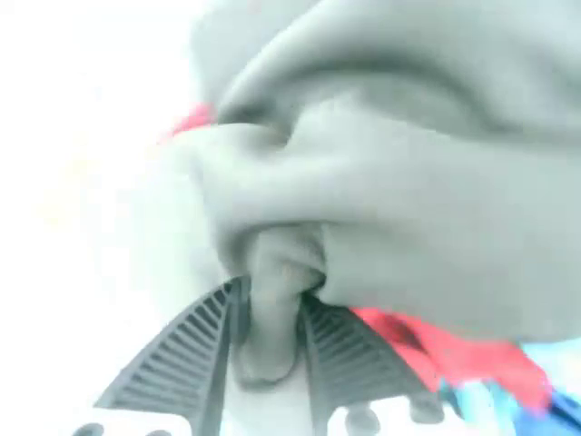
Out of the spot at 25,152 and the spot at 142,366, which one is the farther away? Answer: The spot at 25,152.
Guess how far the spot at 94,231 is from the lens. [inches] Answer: 9.4 inches.
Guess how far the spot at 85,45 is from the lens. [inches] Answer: 9.2 inches.
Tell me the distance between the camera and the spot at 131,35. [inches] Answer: 9.1 inches.
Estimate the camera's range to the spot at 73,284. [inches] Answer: 9.8 inches.
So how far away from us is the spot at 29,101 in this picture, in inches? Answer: 9.5 inches.
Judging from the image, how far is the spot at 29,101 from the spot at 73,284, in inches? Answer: 4.4 inches.
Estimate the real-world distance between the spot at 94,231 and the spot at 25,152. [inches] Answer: 2.6 inches.
